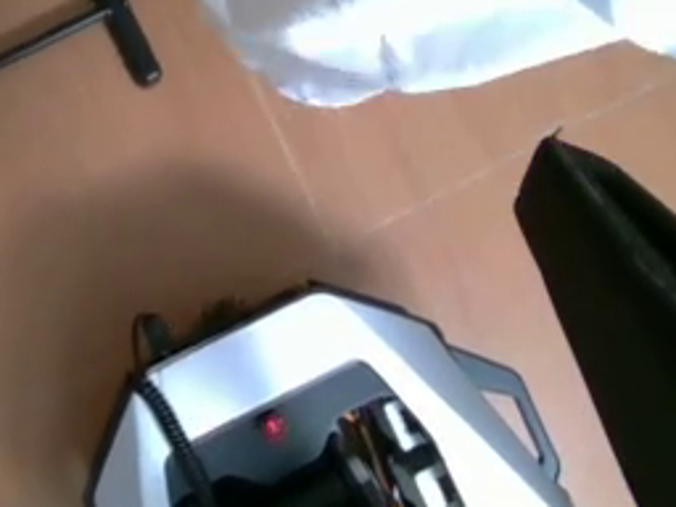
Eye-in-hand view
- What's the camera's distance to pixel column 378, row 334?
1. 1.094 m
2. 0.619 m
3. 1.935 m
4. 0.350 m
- 1
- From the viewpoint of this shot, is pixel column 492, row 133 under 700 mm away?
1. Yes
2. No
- 2
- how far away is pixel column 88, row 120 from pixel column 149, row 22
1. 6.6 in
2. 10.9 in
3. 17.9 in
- 1
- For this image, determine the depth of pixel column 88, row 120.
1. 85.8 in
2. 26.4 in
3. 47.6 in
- 3
